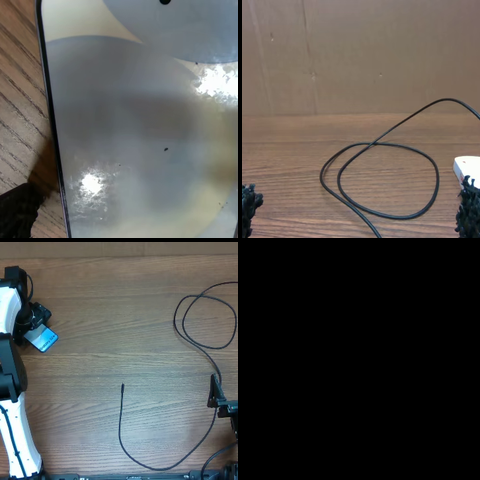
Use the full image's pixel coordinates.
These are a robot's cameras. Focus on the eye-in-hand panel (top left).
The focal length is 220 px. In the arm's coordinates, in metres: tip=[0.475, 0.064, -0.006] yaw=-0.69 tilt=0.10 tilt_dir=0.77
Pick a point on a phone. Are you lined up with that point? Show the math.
Phone: pixel (160, 119)
Spot straight below the gripper: (139, 195)
Error right in the picture ~ 0.007 m
Error up in the picture ~ 0.037 m
Picture right, in the arm's axes = (cos(yaw), sin(yaw)) = (cos(-0.69), sin(-0.69)) = (0.771, -0.637)
Picture up, in the arm's axes = (-sin(yaw), cos(yaw)) = (0.637, 0.771)
Move = error right * picture right + error up * picture up = 0.007 * (0.771, -0.637) + 0.037 * (0.637, 0.771) = (0.029, 0.024) m
Target = tip + move = (0.475, 0.064) + (0.029, 0.024) = (0.504, 0.088) m
Distance to move = sqrt(0.029**2 + 0.024**2) = 0.038 m
Lined up (within 0.02 m)? 0.038 >= 0.02, so no
